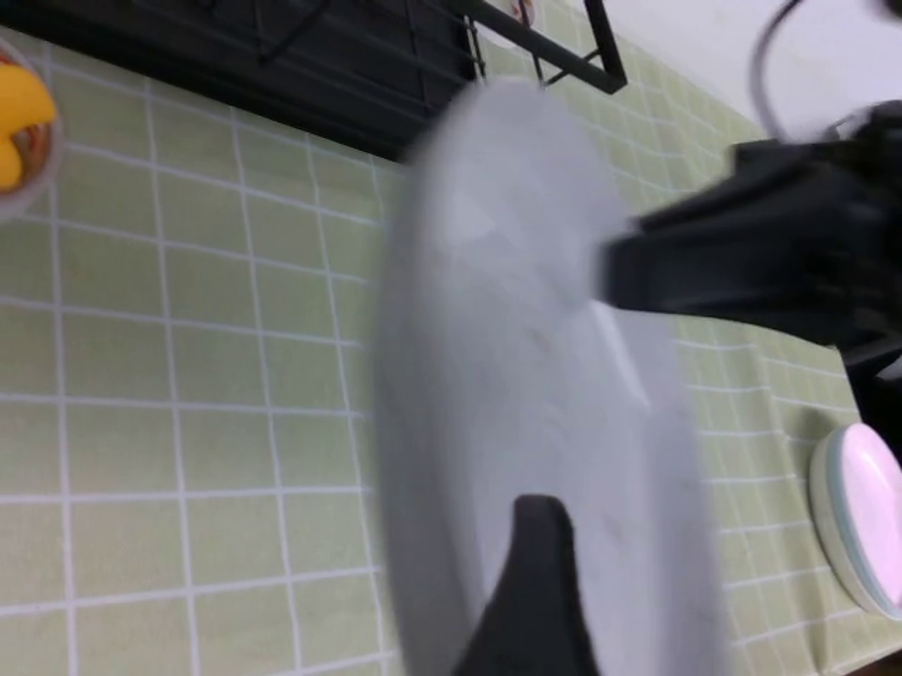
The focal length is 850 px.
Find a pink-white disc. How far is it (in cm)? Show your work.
Location: (867, 514)
Endpoints: (854, 424), (854, 602)
Apparent size = 602 - 424 = 178 px
True size ~ 18.0 cm
Distance from the camera = focal length * true size / apparent size = 850 * 18.0 / 178 = 86.0 cm
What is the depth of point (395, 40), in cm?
60.9
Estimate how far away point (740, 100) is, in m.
1.024
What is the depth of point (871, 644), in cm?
78.3
